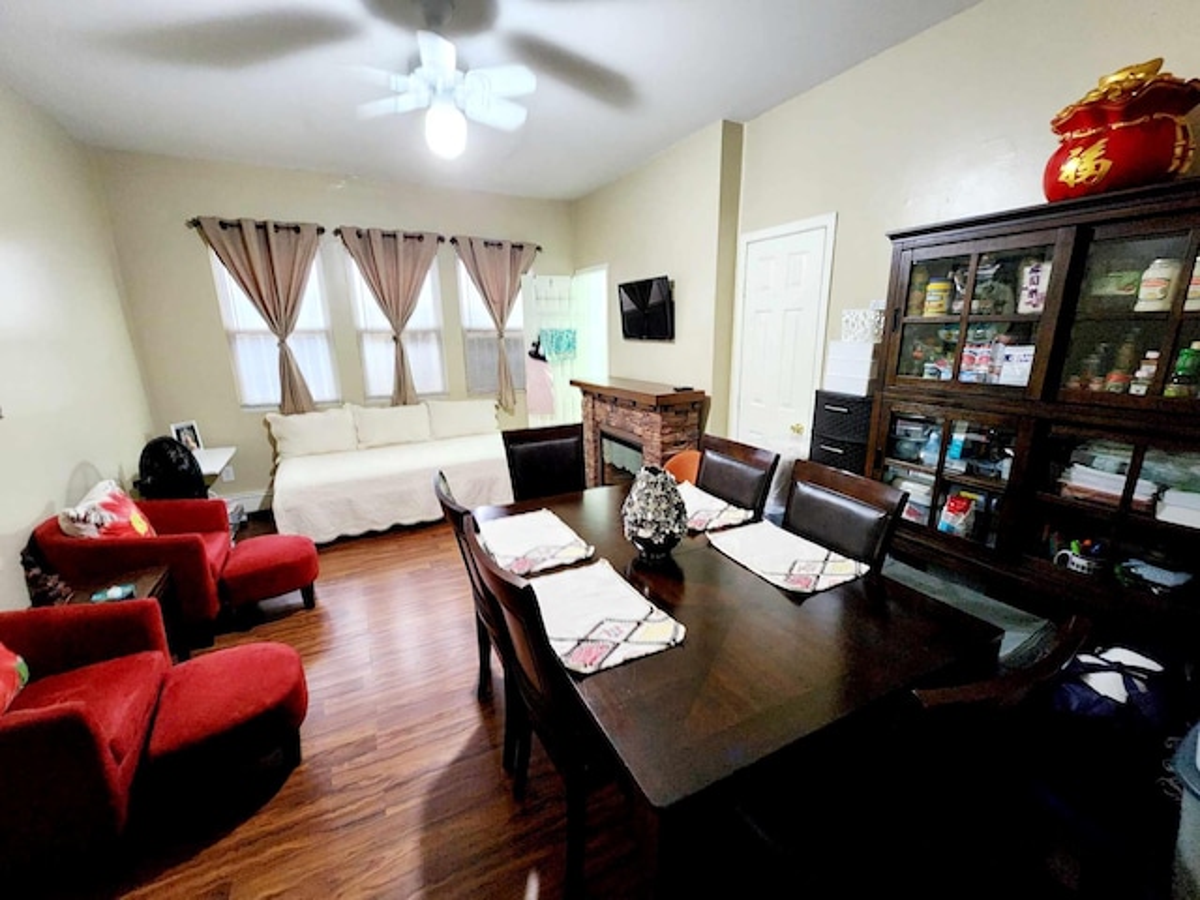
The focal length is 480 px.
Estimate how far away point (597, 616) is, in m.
1.193
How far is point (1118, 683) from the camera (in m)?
1.343
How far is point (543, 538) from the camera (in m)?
1.619
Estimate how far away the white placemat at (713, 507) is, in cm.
184.9
